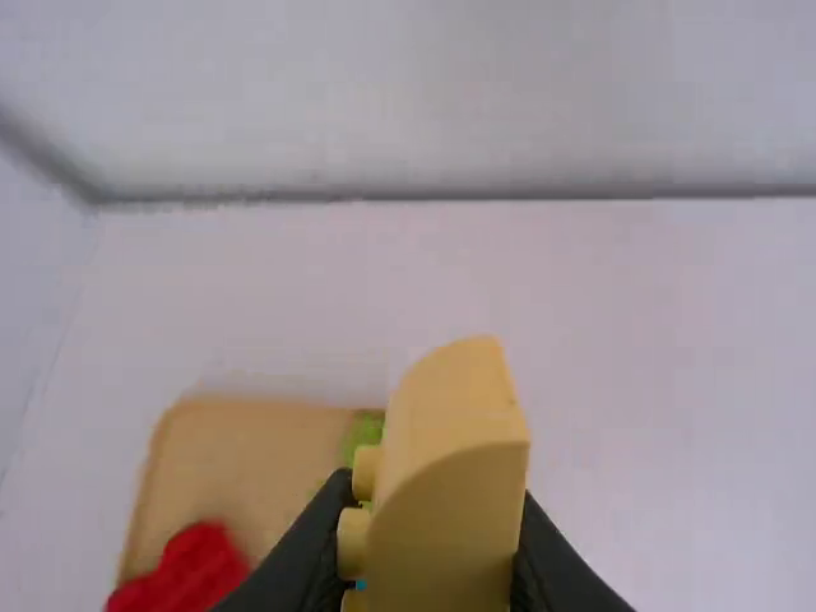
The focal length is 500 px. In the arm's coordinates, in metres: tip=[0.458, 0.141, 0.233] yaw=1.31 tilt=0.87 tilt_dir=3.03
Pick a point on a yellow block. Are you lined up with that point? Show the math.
Yellow block: at (453, 483)
Where the gripper would land if lowered straight down: (421, 491)
Error right in the image ≈ 0.010 m
Error up in the image ≈ -0.002 m
Image right, in the arm's axes = (cos(yaw), sin(yaw)) = (cos(1.31), sin(1.31)) = (0.258, 0.966)
Image up, in the arm's axes = (-sin(yaw), cos(yaw)) = (-0.966, 0.258)
Move = error right × image right + error up × image up = 0.010 × (0.258, 0.966) + (-0.002) × (-0.966, 0.258) = (0.005, 0.009) m
New position = tip + move = (0.458, 0.141) + (0.005, 0.009) = (0.463, 0.150) m
Length of the move = √(0.005² + 0.009²) = 0.010 m
Lined up (within 0.02 m)? 0.010 < 0.02, so yes
